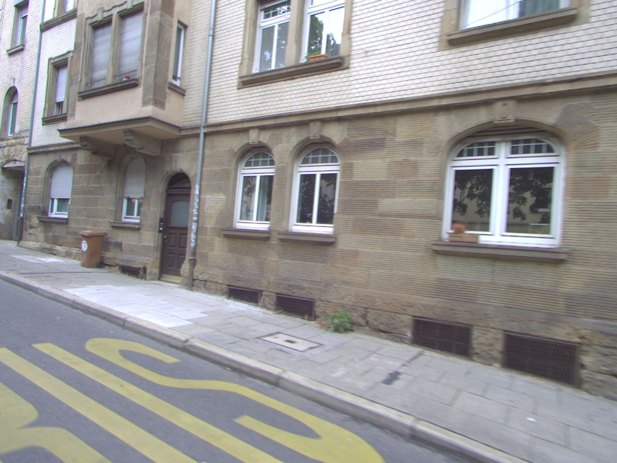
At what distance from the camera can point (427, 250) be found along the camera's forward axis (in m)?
5.84

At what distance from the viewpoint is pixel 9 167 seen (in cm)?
1465

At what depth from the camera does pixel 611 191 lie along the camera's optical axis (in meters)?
4.63

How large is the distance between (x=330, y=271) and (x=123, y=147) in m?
7.12

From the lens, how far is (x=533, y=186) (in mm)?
8997

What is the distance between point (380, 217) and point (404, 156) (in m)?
1.04

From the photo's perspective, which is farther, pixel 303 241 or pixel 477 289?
pixel 303 241

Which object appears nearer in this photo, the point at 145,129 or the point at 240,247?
the point at 240,247

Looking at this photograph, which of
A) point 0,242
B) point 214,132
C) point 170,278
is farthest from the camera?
point 0,242

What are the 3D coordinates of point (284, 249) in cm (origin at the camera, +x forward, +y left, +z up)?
(734, 47, -34)

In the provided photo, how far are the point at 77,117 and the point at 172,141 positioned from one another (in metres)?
3.00

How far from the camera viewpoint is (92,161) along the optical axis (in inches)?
442

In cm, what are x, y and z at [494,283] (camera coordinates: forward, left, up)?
(526, -264, -70)

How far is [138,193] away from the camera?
10.3 meters

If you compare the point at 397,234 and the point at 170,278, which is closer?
the point at 397,234

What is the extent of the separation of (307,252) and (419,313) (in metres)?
2.30

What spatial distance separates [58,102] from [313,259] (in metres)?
11.3

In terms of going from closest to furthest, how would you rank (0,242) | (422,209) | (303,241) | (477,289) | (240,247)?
1. (477,289)
2. (422,209)
3. (303,241)
4. (240,247)
5. (0,242)

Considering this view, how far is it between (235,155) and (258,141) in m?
0.69

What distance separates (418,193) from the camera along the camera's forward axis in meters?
5.98

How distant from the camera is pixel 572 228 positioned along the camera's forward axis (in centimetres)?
484

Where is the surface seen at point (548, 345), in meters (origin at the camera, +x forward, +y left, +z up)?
(4.94, -3.22, -1.48)

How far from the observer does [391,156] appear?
247 inches
